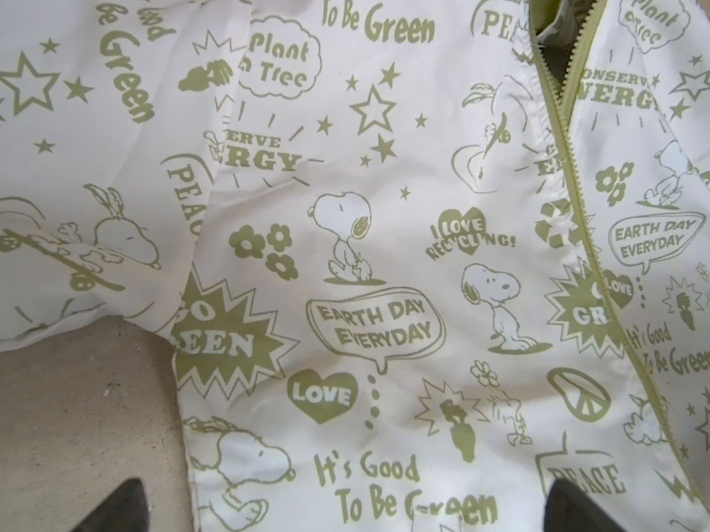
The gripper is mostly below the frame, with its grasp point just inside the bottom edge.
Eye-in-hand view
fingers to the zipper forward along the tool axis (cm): 22.2
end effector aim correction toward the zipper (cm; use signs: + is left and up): -13.0, +3.6
